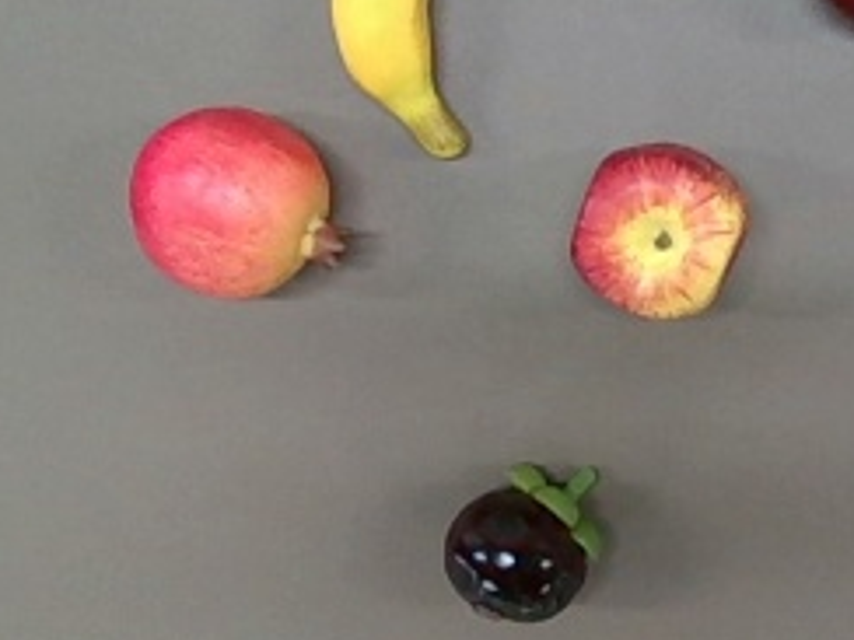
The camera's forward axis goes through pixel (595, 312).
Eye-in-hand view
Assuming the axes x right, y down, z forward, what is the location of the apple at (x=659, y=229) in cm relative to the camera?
[2.4, -3.2, 51.4]
